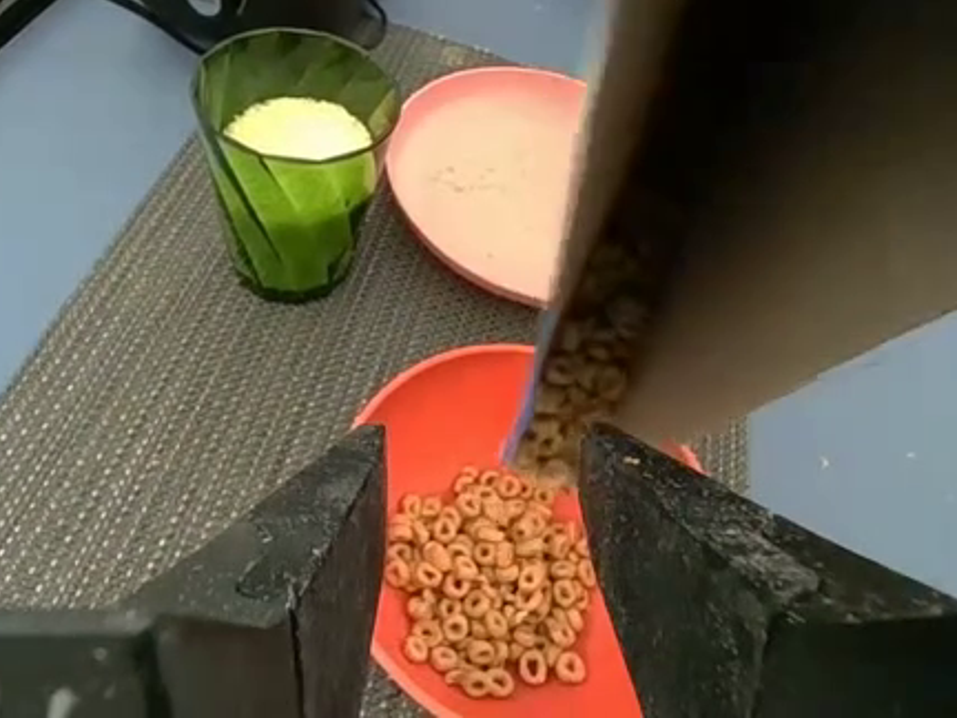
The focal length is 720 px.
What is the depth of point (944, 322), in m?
0.462
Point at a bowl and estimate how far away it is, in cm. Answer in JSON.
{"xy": [444, 408], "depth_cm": 30.8}
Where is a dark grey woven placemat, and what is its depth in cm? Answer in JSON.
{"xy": [189, 386], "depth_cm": 34.0}
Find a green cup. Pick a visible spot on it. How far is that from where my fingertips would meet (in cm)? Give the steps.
Where the fingertips would meet: at (500, 451), depth ~ 11.0 cm
Green cup: at (291, 198), depth ~ 30.4 cm
Ahead = object depth - fingertip depth = 30.4 - 11.0 = 19.4 cm
Right of the fingertips ~ -7.0 cm
Down from the fingertips ~ -7.3 cm
Straight-line distance = sqrt(ahead**2 + right**2 + down**2) = sqrt(19.4**2 + (-7.0)**2 + (-7.3)**2) = 21.9 cm
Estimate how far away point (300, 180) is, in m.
0.295
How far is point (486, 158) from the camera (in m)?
0.458
